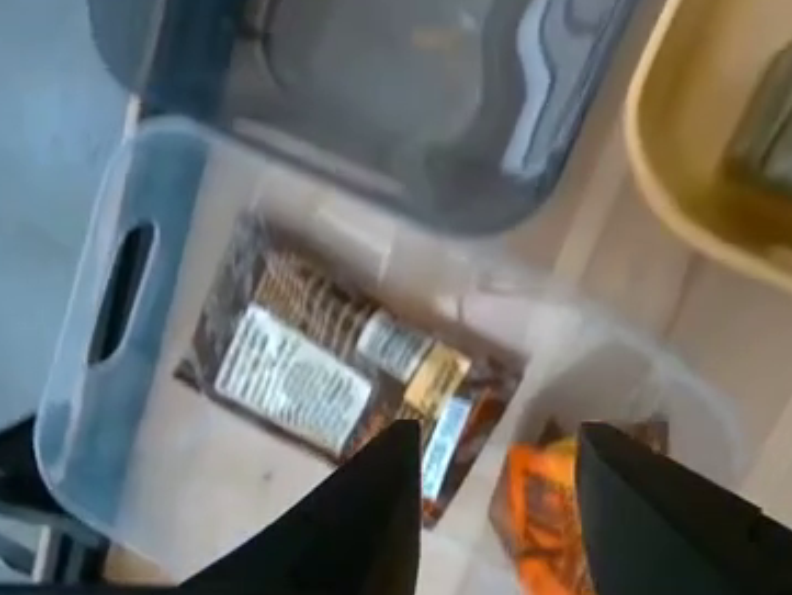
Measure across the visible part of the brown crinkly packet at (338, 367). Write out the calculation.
Physical size ≈ 12.9 cm
Edge pixels: (209, 297), (480, 446)
Size in the image = √((480 - 209)² + (446 - 297)²) = 309 px
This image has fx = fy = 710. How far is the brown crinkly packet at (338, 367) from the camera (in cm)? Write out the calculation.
Depth = focal length × physical size / size in the image = 710 × 12.9 / 309 = 29.6 cm
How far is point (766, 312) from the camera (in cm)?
25.1
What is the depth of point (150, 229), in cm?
28.7
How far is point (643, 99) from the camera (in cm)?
17.9
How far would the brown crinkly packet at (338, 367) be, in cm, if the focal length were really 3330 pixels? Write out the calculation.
Depth = focal length × physical size / size in the image = 3330 × 12.9 / 309 = 139.0 cm
